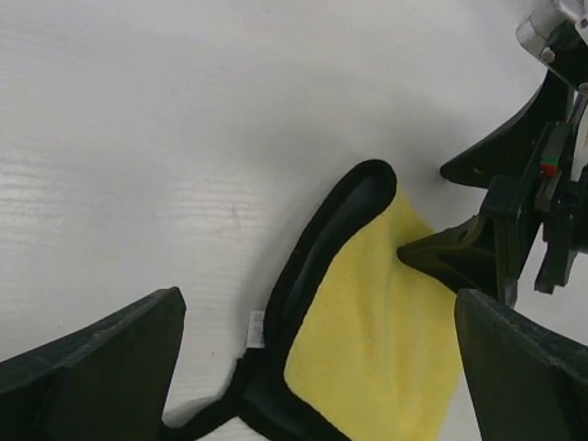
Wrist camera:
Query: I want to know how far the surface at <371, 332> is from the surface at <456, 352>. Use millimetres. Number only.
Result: 78
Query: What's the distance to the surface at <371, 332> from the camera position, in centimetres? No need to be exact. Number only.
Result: 30
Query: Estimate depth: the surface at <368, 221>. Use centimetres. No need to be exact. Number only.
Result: 30
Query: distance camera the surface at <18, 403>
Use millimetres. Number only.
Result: 77
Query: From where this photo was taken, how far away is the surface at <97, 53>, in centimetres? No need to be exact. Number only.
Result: 25
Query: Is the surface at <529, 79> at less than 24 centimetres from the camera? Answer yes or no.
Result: no
